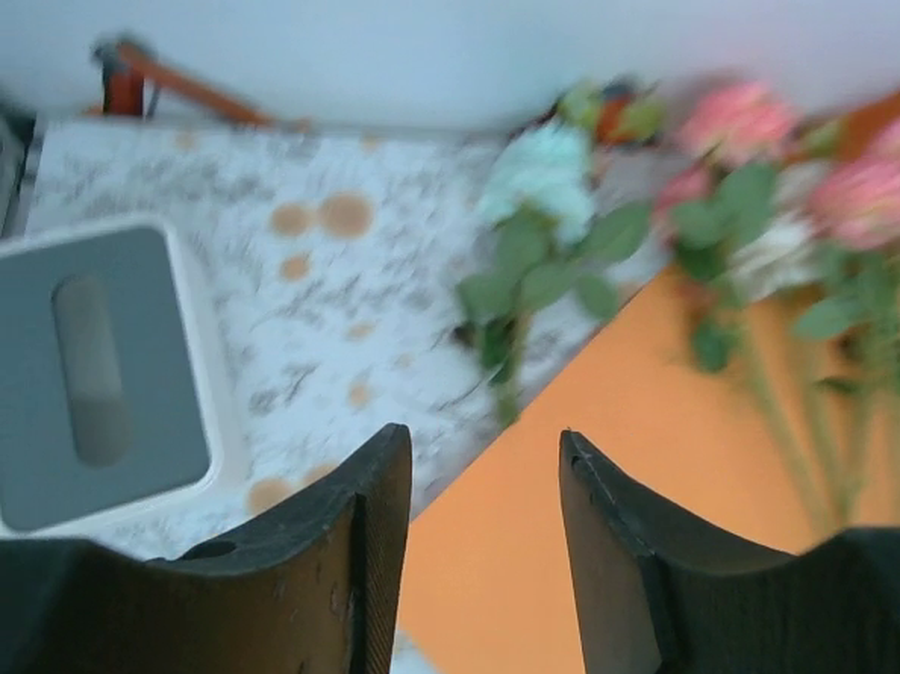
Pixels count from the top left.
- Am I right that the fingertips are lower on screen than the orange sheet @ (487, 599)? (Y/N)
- N.
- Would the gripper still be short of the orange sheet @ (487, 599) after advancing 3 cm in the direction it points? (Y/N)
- Y.
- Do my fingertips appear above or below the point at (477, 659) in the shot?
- Above.
